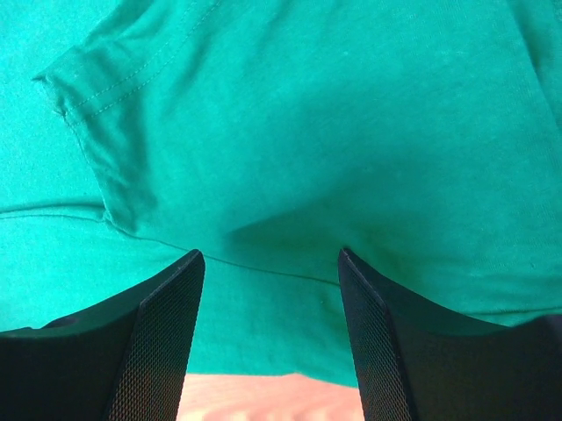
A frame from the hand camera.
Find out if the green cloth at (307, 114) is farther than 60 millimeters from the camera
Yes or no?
Yes.
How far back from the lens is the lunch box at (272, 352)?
Can't see any lunch box.
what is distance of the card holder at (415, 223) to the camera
Can't see any card holder.
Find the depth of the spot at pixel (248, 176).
About 152 millimeters.
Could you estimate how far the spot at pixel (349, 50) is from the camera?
About 125 millimeters.
